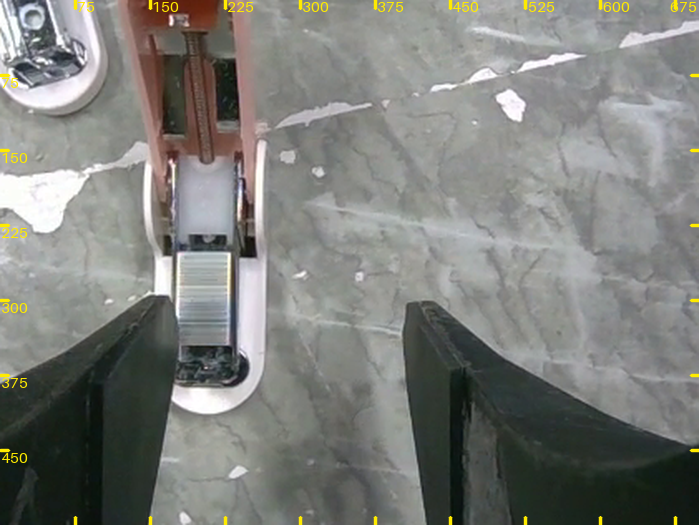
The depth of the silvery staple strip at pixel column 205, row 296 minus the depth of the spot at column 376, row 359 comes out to -2.5 cm.
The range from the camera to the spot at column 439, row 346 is 11.1 cm.
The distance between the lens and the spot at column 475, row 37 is 18.9 cm.
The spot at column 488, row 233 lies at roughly 18.9 cm from the camera.
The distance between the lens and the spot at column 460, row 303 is 18.9 cm.
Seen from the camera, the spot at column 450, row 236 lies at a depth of 18.9 cm.
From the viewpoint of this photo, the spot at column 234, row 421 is 18.5 cm away.
